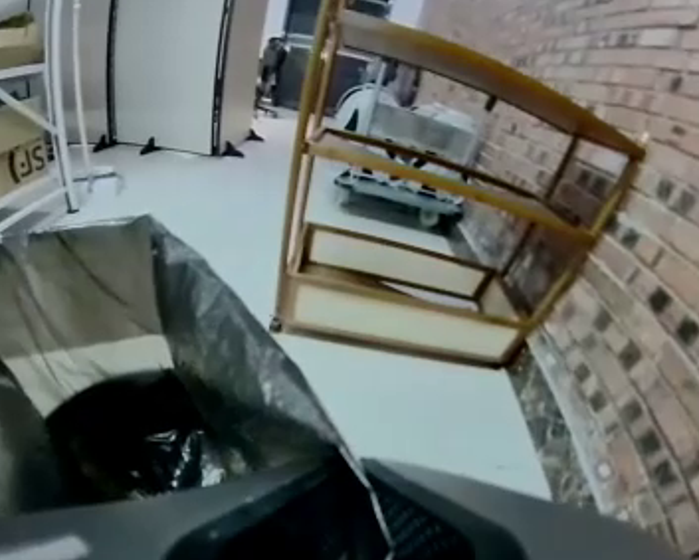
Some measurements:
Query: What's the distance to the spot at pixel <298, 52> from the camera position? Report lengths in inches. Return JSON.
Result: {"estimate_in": 151}
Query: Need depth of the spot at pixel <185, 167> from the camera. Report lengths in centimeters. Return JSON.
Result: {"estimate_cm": 162}
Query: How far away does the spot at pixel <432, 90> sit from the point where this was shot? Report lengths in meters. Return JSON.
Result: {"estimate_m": 2.49}
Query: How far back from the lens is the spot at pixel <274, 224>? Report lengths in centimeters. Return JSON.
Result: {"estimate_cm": 123}
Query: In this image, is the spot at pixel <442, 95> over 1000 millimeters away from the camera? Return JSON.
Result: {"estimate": true}
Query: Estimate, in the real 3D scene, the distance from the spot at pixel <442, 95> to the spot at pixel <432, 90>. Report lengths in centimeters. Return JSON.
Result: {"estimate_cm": 44}
